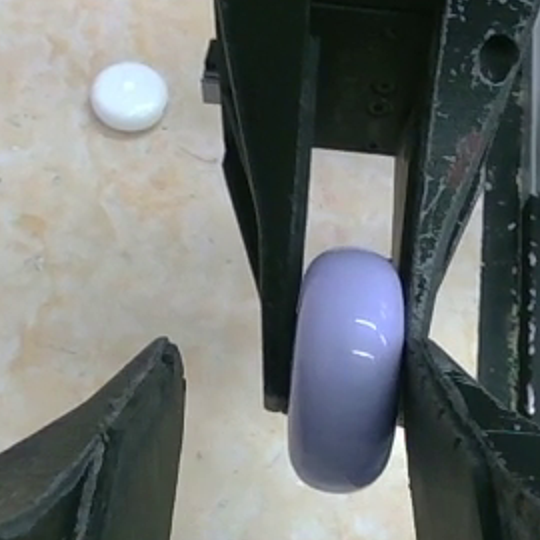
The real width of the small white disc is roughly 4.8 cm.
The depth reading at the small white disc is 49.8 cm.
